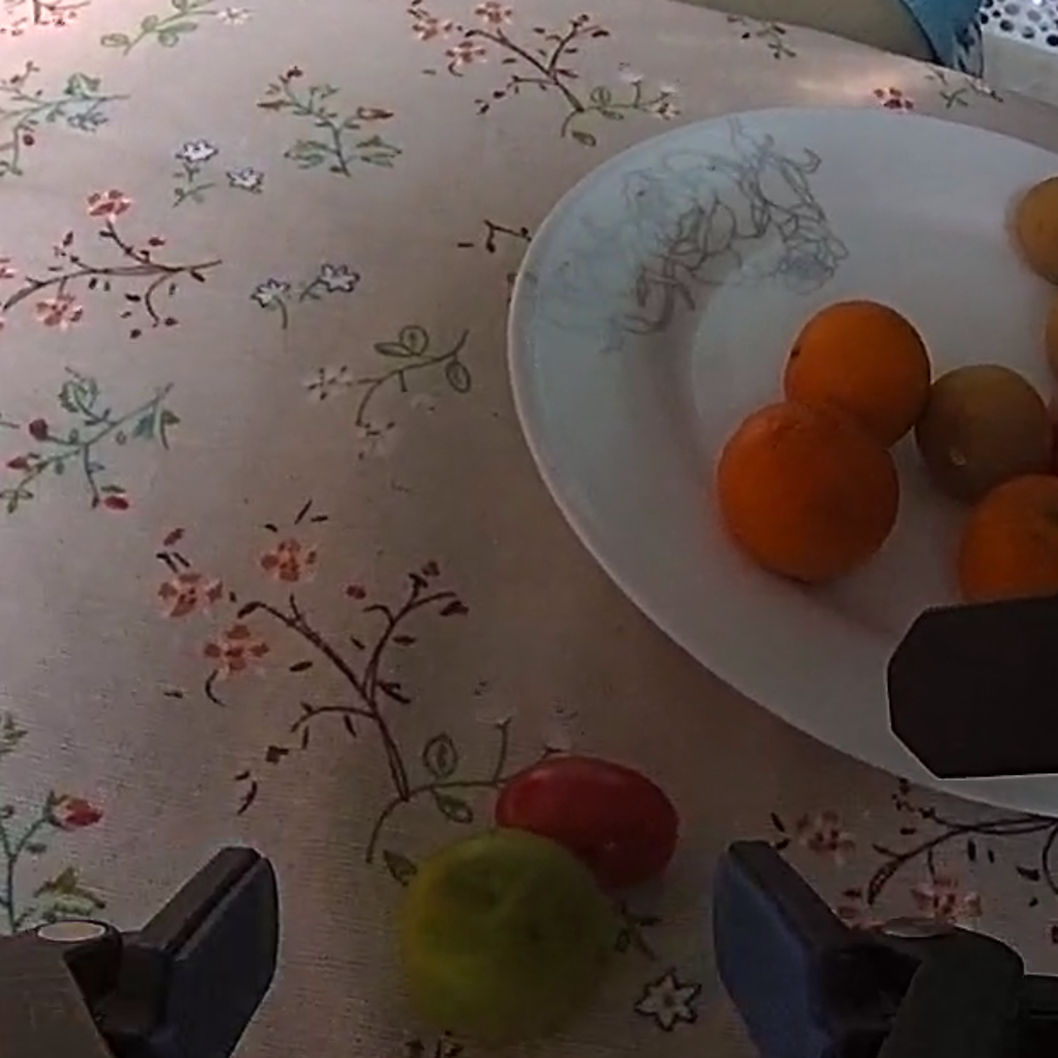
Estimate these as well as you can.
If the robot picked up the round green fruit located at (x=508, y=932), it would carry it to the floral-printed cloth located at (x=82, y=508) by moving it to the left in the frame.
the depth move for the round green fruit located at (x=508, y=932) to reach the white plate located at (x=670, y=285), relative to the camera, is farther
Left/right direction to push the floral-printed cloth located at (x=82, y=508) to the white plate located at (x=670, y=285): right.
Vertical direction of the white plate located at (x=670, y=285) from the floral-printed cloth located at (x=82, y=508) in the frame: up
